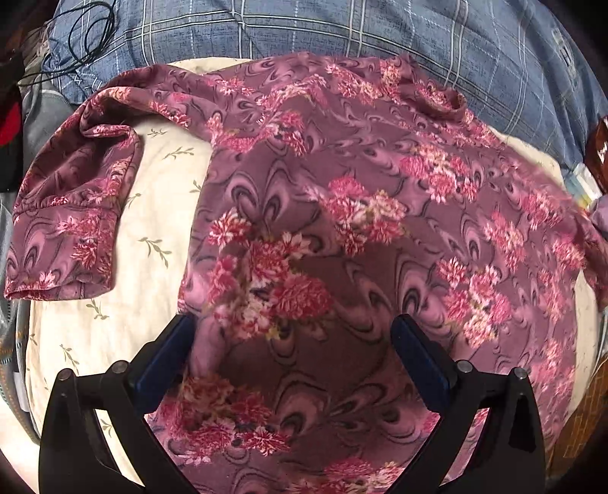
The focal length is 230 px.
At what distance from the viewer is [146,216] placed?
0.127 meters

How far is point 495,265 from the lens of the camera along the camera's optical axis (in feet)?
0.352

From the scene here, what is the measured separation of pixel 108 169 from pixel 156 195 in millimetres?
63

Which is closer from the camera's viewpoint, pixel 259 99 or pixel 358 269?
pixel 358 269

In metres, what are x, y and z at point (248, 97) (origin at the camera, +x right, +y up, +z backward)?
(-0.045, 0.147, -0.188)

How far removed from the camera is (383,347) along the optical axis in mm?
97

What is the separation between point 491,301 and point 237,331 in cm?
14.2

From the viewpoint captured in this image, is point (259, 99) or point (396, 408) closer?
point (396, 408)

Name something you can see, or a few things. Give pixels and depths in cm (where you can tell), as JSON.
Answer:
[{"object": "blue checked bedcover", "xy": [418, 34]}, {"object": "black cable", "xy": [87, 34]}, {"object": "cream sheet", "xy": [151, 212], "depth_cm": 12.9}]

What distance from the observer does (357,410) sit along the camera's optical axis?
0.086 m

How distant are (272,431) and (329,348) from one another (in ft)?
0.156

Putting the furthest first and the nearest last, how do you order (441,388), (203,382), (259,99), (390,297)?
(259,99) > (390,297) > (203,382) > (441,388)

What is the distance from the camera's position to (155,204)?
13.2cm

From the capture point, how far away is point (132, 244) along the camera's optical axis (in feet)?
0.382

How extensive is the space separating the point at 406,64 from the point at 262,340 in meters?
0.327

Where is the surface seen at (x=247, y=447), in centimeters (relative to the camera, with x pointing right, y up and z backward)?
(-2.1, -8.9, -7.6)

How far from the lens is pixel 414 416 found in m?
0.081

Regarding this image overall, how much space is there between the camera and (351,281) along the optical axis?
0.106m
